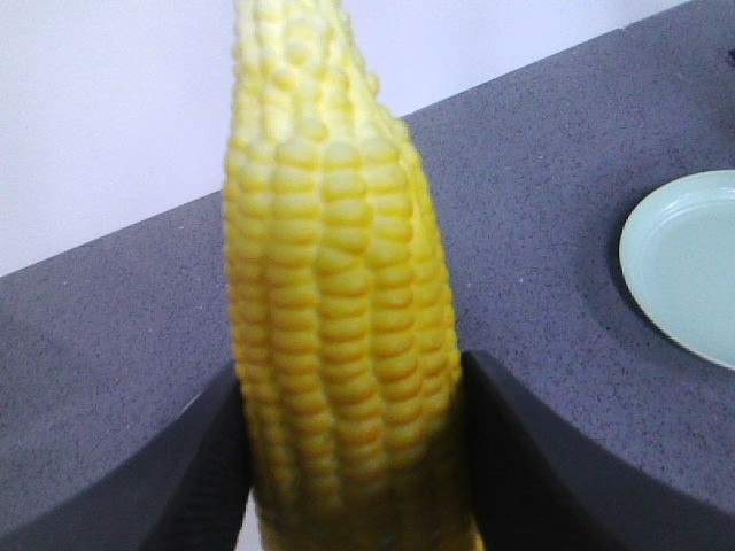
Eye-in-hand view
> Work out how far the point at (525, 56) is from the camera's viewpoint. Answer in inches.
26.0 inches
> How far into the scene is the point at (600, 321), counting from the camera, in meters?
0.472 meters
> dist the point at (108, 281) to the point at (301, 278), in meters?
0.586 meters
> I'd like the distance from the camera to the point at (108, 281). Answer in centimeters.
61.5 centimeters
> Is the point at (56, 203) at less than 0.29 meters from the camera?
no
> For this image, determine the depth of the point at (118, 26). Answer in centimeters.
49.4 centimeters
